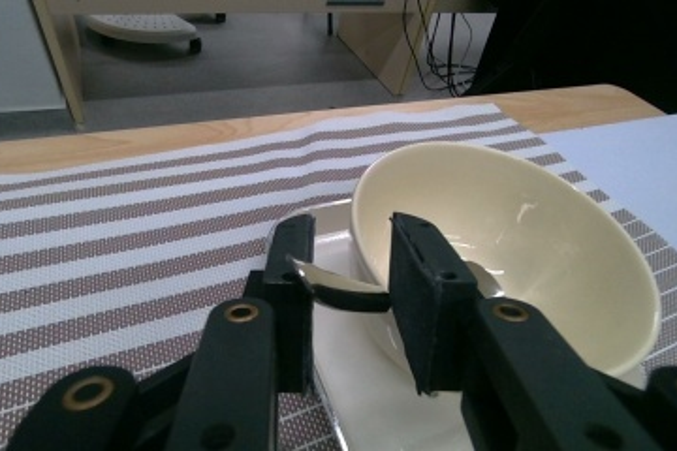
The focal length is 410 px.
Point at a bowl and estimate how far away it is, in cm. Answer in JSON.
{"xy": [527, 230], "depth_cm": 20.4}
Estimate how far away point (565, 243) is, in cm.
19.2
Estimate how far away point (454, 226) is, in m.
0.22
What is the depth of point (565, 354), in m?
0.06
